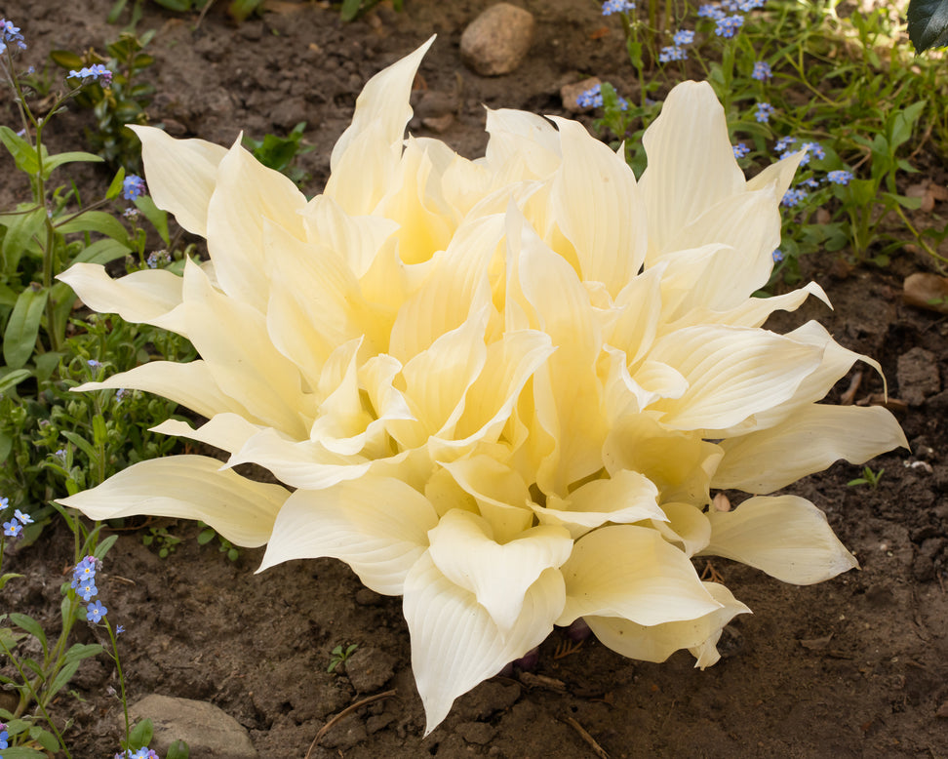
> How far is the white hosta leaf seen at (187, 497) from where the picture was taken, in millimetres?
approx. 592 mm
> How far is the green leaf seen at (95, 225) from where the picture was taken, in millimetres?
approx. 741 mm
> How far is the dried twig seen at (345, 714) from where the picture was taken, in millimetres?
approx. 622 mm
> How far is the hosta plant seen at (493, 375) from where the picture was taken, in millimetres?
approx. 579 mm
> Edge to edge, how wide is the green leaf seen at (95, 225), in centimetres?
approx. 1.1 cm
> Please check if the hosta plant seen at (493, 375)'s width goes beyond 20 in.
no
